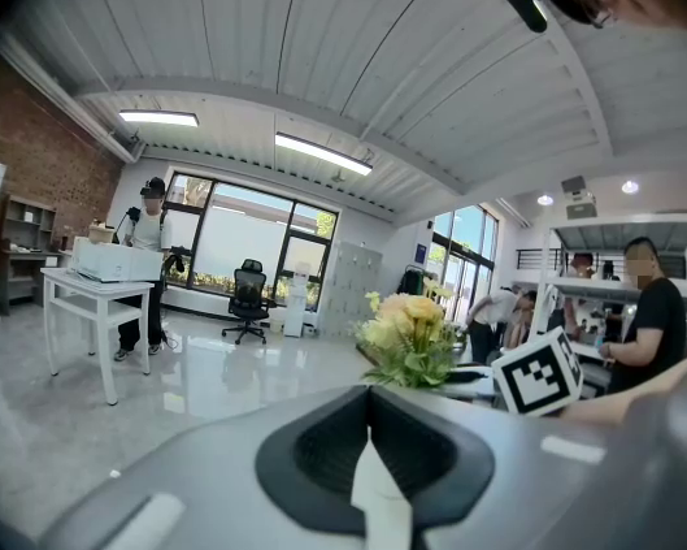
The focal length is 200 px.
Query: In the actual world, the spot at pixel <243, 281> is how far from the spot at pixel <248, 389>, in feet? Format: JSON
Result: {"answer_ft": 5.7}
Query: Let me know the depth of the spot at pixel <431, 246>. Measure in feet. Format: JSON
Result: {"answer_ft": 15.3}
Query: What depth does the camera see the spot at pixel <274, 399> at, in feet? Format: JSON
Result: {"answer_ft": 4.9}
Query: From where this photo was taken, how far away is the spot at pixel <243, 281>, in feet? Format: JSON
Result: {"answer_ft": 9.4}
Query: which is deeper the spot at pixel <248, 389> or the spot at pixel <205, 193>
Format: JSON
Result: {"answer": "spot at pixel <205, 193>"}
Query: Guess how far the spot at pixel <366, 213> is from the lens. Measure in feet. Format: JSON
Result: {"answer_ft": 13.2}
Query: Along the viewing direction, how far away is the spot at pixel <364, 307>, in feet? Format: JSON
Result: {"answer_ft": 11.7}
Query: Report the point-to-point distance between the spot at pixel <364, 307> and the spot at pixel <274, 399>. Measure in feet. Format: JSON
Result: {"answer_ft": 7.7}
